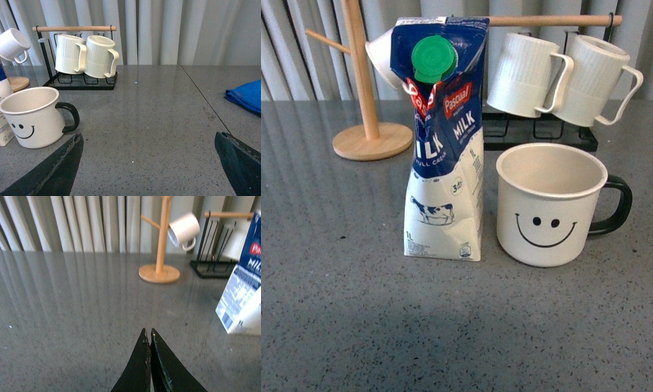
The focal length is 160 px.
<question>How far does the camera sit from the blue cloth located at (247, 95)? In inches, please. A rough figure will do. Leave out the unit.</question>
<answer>17</answer>
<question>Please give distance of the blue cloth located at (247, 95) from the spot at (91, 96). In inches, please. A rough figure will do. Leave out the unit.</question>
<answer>17</answer>
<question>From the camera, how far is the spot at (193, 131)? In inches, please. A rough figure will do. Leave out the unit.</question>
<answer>13</answer>
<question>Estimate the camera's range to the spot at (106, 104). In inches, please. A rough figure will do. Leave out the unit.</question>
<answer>17</answer>
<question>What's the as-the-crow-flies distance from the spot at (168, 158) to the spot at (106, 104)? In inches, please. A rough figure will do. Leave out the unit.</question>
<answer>9</answer>
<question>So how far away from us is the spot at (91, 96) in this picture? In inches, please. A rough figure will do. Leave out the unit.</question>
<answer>19</answer>
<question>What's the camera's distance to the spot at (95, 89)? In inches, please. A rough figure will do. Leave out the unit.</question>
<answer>20</answer>
